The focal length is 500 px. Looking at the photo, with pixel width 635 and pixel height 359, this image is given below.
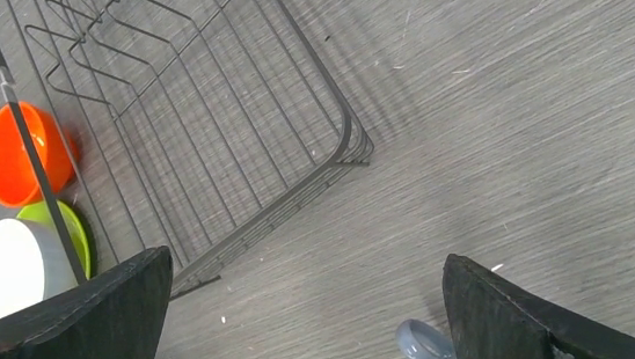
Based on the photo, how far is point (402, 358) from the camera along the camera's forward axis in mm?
369

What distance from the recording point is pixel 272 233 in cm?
43.0

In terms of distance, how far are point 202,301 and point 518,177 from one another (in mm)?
297

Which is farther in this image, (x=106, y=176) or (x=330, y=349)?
(x=106, y=176)

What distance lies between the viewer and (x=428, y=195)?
37.0 cm

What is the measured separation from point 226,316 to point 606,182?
0.321 metres

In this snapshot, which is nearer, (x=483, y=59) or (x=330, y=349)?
(x=483, y=59)

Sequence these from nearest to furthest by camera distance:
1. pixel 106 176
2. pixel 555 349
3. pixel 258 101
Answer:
pixel 555 349, pixel 258 101, pixel 106 176

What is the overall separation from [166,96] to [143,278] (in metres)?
0.402

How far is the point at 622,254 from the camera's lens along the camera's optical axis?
12.16 inches

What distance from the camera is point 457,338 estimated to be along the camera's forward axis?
0.133 m

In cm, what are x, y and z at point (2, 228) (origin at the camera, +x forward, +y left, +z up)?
(50.4, 32.2, -5.0)

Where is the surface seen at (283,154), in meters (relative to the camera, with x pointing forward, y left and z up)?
(0.430, 0.029, 0.021)

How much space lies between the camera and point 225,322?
44.9 centimetres

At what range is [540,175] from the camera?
0.335m

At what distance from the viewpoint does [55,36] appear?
23.36 inches

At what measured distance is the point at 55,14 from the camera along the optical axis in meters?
0.598

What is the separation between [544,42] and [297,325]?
283 mm

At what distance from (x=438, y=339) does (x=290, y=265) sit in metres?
0.153

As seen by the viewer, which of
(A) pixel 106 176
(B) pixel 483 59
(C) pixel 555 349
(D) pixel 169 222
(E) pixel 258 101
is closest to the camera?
(C) pixel 555 349

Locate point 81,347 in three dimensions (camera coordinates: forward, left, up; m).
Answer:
(0.092, 0.044, -0.032)

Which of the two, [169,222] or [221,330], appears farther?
[169,222]

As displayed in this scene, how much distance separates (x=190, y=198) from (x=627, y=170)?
1.167 ft
